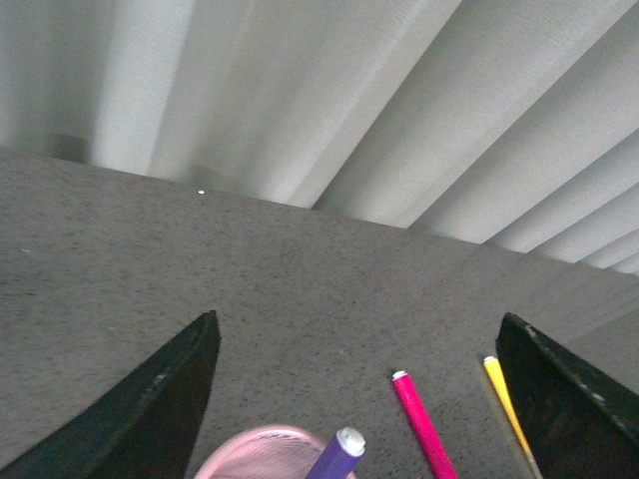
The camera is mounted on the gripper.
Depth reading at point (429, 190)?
20 inches.

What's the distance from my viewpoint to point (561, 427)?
3 inches.

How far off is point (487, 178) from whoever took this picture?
22 inches.

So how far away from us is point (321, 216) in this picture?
19 inches.

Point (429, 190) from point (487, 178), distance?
5 inches.

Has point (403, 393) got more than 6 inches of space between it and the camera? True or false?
True.

